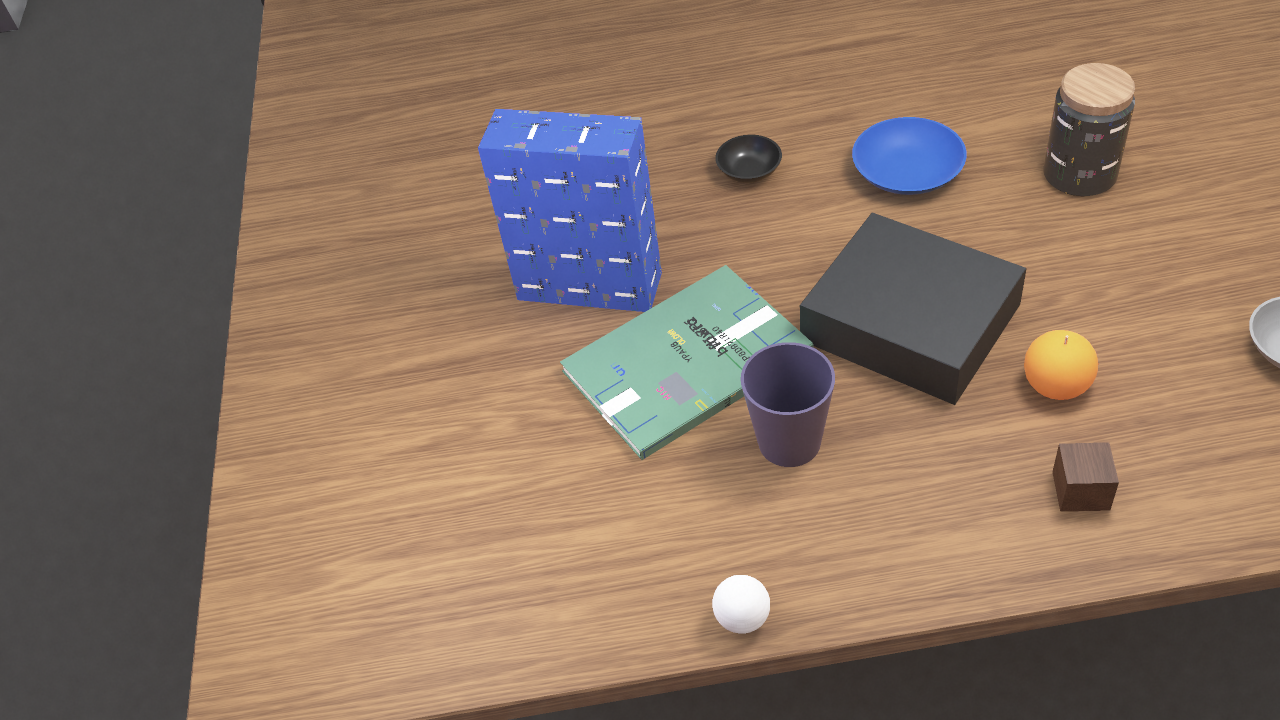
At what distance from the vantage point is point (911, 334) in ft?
4.112

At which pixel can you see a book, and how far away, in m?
(678,360), 1.317 m

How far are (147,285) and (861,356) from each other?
1670mm

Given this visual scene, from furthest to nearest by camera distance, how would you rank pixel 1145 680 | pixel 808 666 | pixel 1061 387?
pixel 1145 680
pixel 1061 387
pixel 808 666

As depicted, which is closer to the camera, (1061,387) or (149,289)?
(1061,387)

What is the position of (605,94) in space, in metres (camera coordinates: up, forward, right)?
(0.338, 1.638, -0.044)

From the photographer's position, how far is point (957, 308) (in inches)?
49.95

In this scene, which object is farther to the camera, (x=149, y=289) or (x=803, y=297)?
(x=149, y=289)

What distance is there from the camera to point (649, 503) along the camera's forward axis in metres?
1.225

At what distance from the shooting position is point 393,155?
1.604 meters

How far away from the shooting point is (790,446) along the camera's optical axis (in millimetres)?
1201

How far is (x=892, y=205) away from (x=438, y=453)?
58.0 cm

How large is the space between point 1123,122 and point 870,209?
0.916 feet

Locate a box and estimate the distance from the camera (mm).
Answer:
[573,207], 1287 mm

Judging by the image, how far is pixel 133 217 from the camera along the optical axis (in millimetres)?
2612

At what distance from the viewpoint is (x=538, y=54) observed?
1709mm

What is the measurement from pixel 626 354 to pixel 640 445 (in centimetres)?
11.9

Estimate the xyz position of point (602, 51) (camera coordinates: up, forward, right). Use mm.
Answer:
(408, 1698, -50)

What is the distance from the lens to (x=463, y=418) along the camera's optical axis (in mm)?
1317
